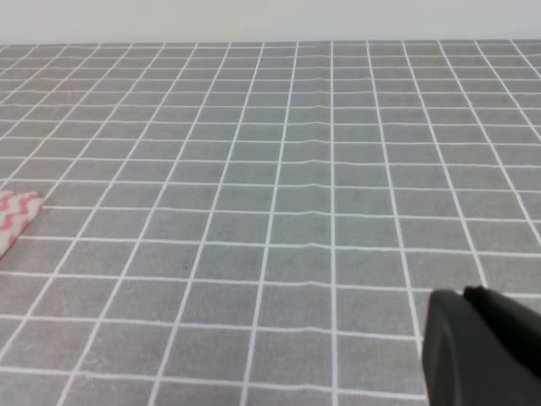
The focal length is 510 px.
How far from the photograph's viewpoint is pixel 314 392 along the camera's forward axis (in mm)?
262

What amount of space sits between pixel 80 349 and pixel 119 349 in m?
0.022

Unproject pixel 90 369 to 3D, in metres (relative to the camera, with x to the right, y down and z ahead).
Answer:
(-0.092, 0.081, 0.279)

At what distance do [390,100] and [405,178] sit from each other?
6.29 inches

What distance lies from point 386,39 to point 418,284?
1.614 ft

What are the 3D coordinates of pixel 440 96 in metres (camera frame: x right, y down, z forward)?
(0.192, -0.130, 0.555)

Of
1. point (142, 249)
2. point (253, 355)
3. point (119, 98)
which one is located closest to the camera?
point (253, 355)

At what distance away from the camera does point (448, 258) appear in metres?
0.342

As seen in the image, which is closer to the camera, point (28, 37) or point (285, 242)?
point (285, 242)

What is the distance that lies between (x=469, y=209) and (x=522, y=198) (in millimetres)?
45

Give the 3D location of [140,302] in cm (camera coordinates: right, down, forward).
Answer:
(-7.5, 5.2, 31.9)

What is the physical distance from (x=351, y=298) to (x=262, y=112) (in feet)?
0.937

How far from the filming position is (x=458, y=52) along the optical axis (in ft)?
2.187

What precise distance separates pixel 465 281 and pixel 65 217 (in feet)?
0.955

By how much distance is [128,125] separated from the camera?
0.530 meters

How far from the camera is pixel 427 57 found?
654mm

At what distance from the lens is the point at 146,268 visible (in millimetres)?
345

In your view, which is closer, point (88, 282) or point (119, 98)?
point (88, 282)

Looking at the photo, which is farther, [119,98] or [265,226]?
[119,98]

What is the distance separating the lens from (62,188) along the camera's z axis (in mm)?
435

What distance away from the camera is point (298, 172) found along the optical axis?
1.449 ft

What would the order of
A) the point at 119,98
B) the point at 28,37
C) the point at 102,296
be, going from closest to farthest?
the point at 102,296 < the point at 119,98 < the point at 28,37

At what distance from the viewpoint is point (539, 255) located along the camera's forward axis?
1.114 ft
